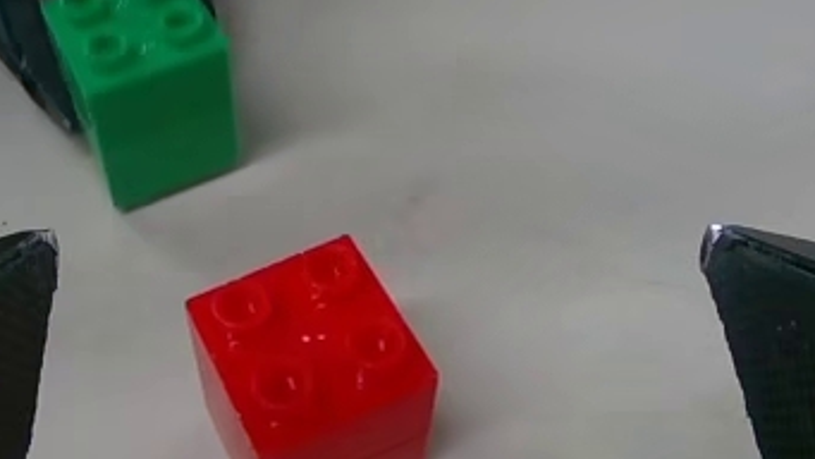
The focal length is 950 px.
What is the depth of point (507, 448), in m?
0.171
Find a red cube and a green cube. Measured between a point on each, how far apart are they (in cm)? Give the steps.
Red cube: at (316, 374), depth: about 14.7 cm
Green cube: at (142, 44), depth: about 19.8 cm
Gap in the image plane: about 6.7 cm
Depth gap = 19.8 - 14.7 = 5.1 cm
Distance = sqrt(gap in the image plane^2 + depth gap^2) = sqrt(6.7^2 + 5.1^2) = 8.4 cm
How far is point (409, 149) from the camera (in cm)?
22.2
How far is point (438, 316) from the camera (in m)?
0.191
